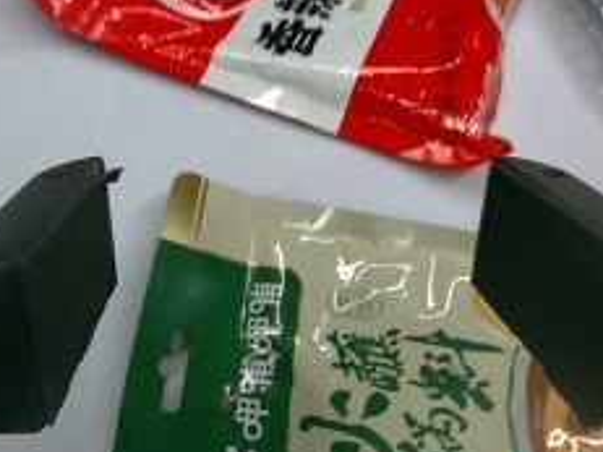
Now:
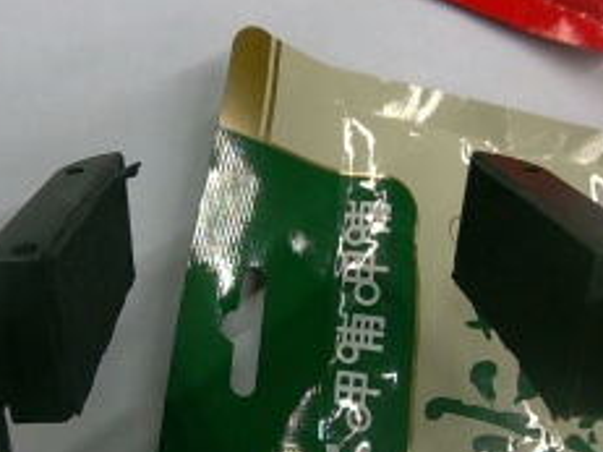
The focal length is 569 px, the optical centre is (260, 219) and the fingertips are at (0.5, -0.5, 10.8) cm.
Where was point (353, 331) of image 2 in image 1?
[252, 372]
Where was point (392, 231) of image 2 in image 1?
[283, 304]
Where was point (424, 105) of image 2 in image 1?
[317, 217]
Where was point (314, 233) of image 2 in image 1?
[226, 306]
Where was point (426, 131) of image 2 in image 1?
[315, 235]
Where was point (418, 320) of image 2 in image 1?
[295, 363]
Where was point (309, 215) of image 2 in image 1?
[224, 294]
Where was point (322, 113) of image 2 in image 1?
[237, 226]
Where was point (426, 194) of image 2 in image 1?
[311, 280]
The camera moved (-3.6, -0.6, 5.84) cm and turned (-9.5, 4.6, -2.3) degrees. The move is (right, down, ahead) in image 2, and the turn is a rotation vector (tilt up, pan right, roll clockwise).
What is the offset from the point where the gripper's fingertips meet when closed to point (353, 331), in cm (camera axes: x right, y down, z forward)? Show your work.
Match in image 1: (252, 372)
Lens distortion: small
Corrected for the turn = (252, 372) rotated by (9.5, -4.6, 2.3) degrees = (203, 273)
Disparity in x = 203 − 353 = -150 px
Pixels from centre = 203 − 260 = -57 px
Depth = (focal length × move right − pixels from centre × move ahead) / disparity = (569 × (-3.6) − (-57) × 5.84) / (-150) = (-2048.4 − (-332.88)) / (-150) = -1715.52 / (-150) = 11.4 cm
Right of the camera = (x − centre x) × depth / focal length = (353 − 260) × 11.4 / 569 = 1.9 cm
Down from the camera = (y − centre y) × depth / focal length = (331 − 219) × 11.4 / 569 = 2.2 cm
From the fingertips = (right, down, depth) − fingertips = (1.9, 2.2, 11.4) − (0.5, -0.5, 10.8) = (1.4, 2.7, 0.6) cm
Between the fingers? no
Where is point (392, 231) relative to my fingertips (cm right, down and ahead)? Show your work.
Match in image 1: (283, 304)
Lens distortion: small
Corrected for the turn = (283, 304) rotated by (9.5, -4.6, 2.3) degrees = (236, 209)
Disparity in x = 236 − 392 = -156 px
Pixels from centre = 236 − 260 = -24 px
Depth = (focal length × move right − pixels from centre × move ahead) / disparity = (569 × (-3.6) − (-24) × 5.84) / (-156) = (-2048.4 − (-140.16)) / (-156) = -1908.24 / (-156) = 12.2 cm
Right of the camera = (x − centre x) × depth / focal length = (392 − 260) × 12.2 / 569 = 2.8 cm
Down from the camera = (y − centre y) × depth / focal length = (231 − 219) × 12.2 / 569 = 0.3 cm
From the fingertips = (right, down, depth) − fingertips = (2.8, 0.3, 12.2) − (0.5, -0.5, 10.8) = (2.3, 0.8, 1.4) cm
Between the fingers? maybe
